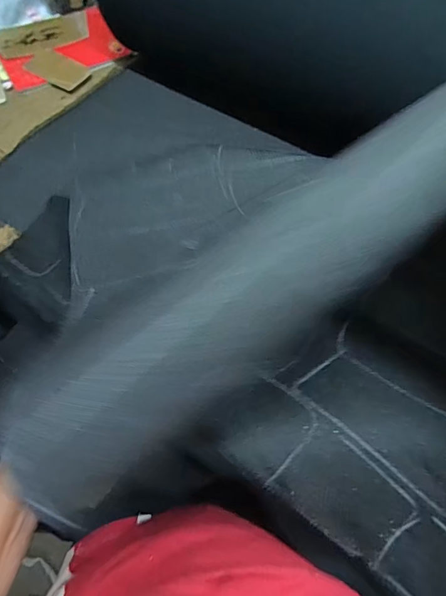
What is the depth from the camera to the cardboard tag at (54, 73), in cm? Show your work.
Opposite edges: (32, 56), (84, 83)
Physical size across the line of sight ≈ 9.5 cm
Apparent size = √((84 - 32)² + (83 - 56)²) = 59 px
Focal length ≈ 390 px
Distance = focal length · physical size / apparent size = 390 · 9.5 / 59 = 62.8 cm
